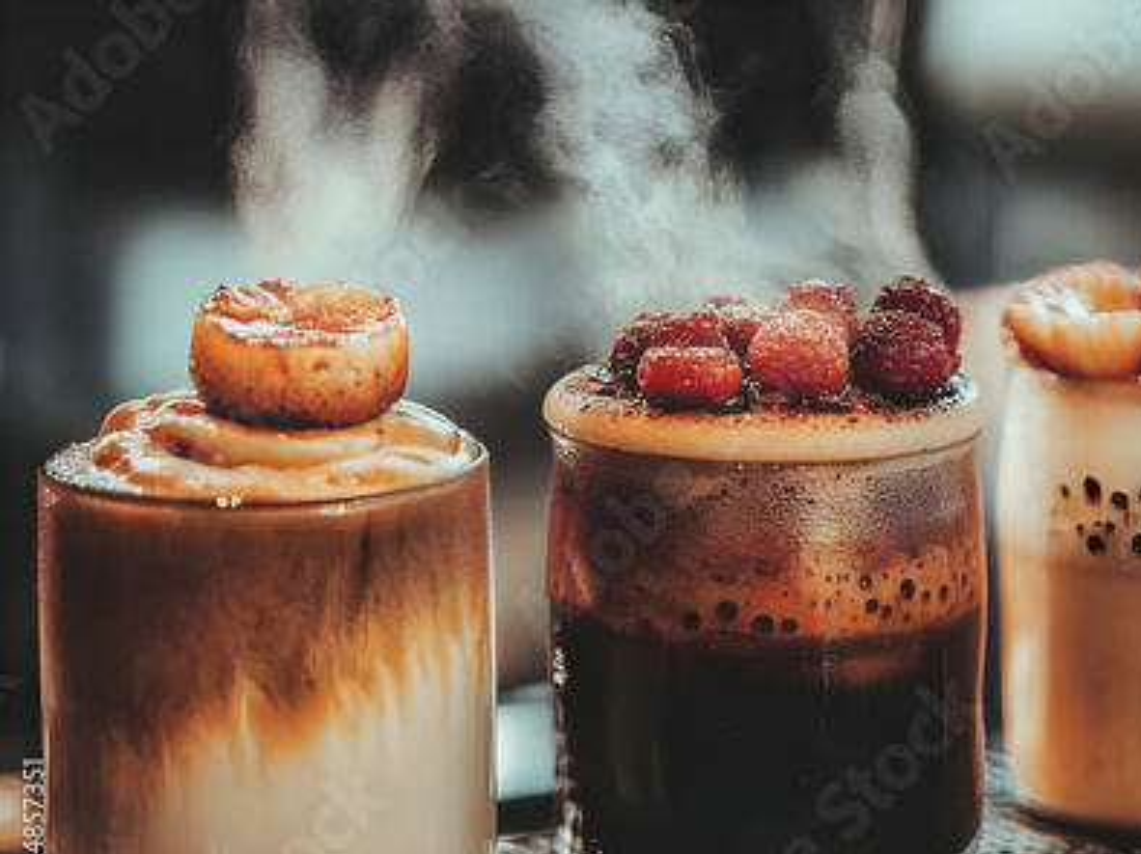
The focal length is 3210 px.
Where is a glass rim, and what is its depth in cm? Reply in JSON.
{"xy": [262, 505], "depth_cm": 55.4}
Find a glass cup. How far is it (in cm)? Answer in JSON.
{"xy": [765, 647], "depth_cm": 58.9}
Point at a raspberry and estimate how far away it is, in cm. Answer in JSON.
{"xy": [902, 354], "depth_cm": 59.5}
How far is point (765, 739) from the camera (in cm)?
59.4
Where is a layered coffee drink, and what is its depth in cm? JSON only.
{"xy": [267, 652], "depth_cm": 55.9}
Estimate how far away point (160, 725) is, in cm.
56.1
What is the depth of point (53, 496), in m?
0.565
